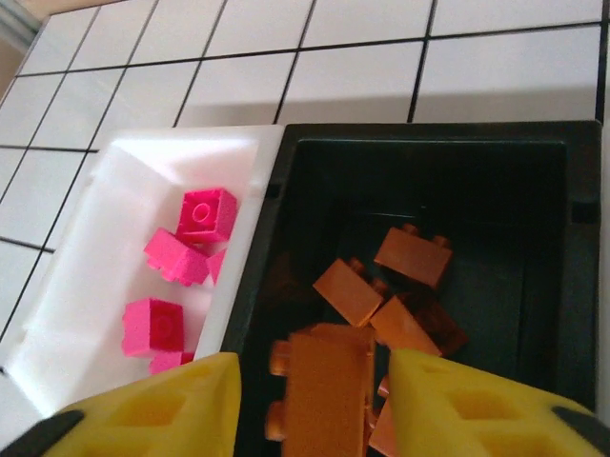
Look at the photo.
Question: Camera distance of the spot at pixel (x=333, y=168) (m)? Round it. Just the number.
Answer: 0.18

Question: Looking at this photo, what's the depth of the black rectangular tray at (x=429, y=152) (m)? Round it. Just the number.
Answer: 0.15

Question: What is the distance between the camera and the orange brick at (x=326, y=405) (m)? Round it. Just the number.
Answer: 0.10

Question: What's the camera depth reading for the white rectangular tray at (x=86, y=276) (m)? Round it. Just the number.
Answer: 0.21

Question: Distance between the black rectangular tray at (x=429, y=152) and the orange brick at (x=326, y=405) please
Report lengths in m. Round it. Just the number.
Answer: 0.10

Question: Looking at this photo, what's the depth of the spot at pixel (x=129, y=148) (m)? Round it. Just the number.
Answer: 0.22

Question: Could you tell me how far apart the white rectangular tray at (x=86, y=276) and the spot at pixel (x=131, y=319) really are (m)? Round it. Just the number.
Answer: 0.04

Question: Quick one: the spot at pixel (x=466, y=158) or the spot at pixel (x=334, y=107), which is farther out from the camera?
Answer: spot at pixel (x=334, y=107)

